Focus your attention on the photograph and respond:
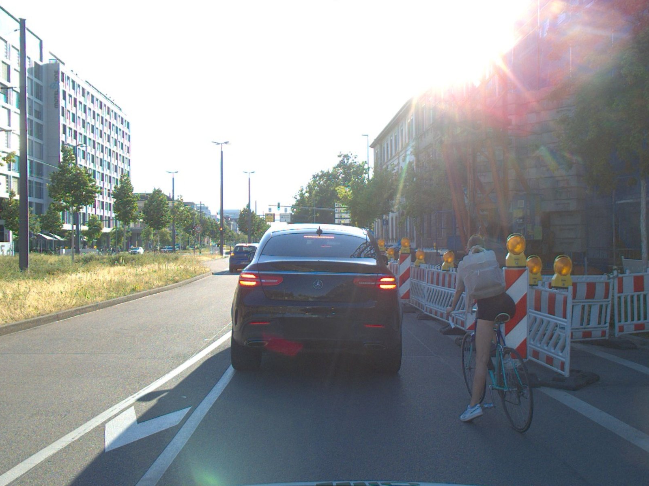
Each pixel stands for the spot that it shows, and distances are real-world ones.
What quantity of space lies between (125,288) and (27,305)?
15.3 feet

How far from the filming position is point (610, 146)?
39.3 feet

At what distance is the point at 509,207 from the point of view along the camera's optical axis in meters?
15.5

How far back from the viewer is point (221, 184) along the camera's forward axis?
73548mm

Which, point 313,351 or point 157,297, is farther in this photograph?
point 157,297

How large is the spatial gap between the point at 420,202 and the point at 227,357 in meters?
23.5

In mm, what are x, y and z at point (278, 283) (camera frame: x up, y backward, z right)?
(-414, -7005, -493)

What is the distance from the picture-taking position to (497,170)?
17425 millimetres

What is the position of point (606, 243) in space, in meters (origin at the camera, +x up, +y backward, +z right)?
(-0.01, -21.08, 9.12)

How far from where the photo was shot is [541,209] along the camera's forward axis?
15441 millimetres

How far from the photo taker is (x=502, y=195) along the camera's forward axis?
14.9 m

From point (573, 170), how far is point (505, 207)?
2366 mm

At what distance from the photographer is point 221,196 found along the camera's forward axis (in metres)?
73.6

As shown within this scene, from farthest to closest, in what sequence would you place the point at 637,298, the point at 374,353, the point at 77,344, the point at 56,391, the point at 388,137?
1. the point at 388,137
2. the point at 637,298
3. the point at 77,344
4. the point at 374,353
5. the point at 56,391

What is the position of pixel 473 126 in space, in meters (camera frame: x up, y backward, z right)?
(2.73, -16.03, 3.67)

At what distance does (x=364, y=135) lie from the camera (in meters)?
55.0

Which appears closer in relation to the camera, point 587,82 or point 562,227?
point 587,82

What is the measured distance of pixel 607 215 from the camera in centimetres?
1766

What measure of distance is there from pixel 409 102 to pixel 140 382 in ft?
153

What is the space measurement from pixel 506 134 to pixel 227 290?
1002 centimetres

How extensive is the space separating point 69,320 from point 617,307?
32.8 feet

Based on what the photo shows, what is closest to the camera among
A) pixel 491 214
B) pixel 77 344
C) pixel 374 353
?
pixel 374 353

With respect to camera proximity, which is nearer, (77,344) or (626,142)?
(77,344)
